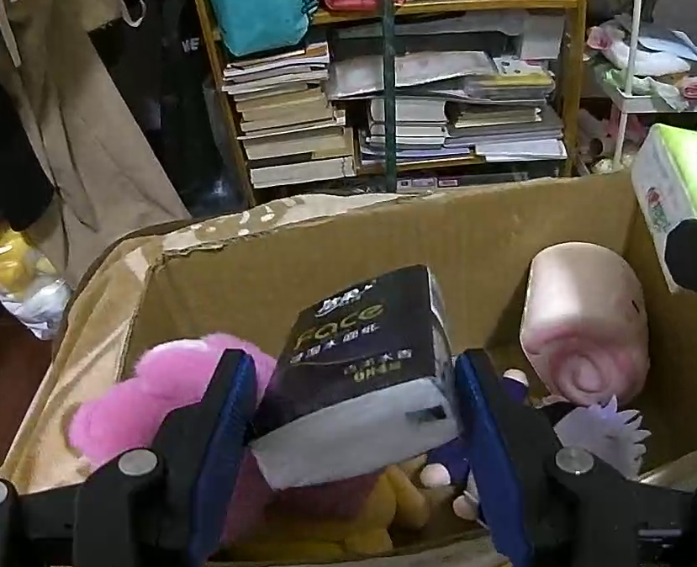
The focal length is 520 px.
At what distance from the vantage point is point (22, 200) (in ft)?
2.438

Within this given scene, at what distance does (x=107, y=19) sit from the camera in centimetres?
73.3

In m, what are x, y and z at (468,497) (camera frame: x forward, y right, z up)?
(0.211, 0.052, -0.095)

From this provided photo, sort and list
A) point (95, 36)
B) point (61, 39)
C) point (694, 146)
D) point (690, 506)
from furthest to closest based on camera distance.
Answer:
point (95, 36) > point (61, 39) > point (694, 146) > point (690, 506)

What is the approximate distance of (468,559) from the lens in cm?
13.0

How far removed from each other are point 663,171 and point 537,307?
0.094m

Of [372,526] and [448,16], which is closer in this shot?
[372,526]

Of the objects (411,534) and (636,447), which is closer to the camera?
(636,447)

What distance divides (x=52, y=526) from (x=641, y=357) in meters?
0.230

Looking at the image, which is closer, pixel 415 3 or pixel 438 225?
pixel 438 225

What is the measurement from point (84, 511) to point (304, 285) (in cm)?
17.7

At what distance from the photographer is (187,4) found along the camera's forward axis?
83.8 cm

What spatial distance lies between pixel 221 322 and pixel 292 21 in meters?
0.693

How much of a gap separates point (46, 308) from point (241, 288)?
862mm

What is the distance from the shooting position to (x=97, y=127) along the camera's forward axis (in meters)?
0.801

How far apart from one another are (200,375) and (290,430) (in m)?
0.039

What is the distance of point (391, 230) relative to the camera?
224mm

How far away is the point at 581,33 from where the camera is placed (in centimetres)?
79.4

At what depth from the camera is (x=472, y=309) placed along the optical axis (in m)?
0.261

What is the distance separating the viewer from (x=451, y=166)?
99.7 centimetres

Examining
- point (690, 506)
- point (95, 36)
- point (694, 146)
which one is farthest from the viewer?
point (95, 36)

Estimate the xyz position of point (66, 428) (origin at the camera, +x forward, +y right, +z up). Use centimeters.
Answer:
(30.0, -18.6, -10.1)

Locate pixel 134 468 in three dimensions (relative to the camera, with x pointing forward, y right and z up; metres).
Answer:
(0.076, -0.035, -0.031)
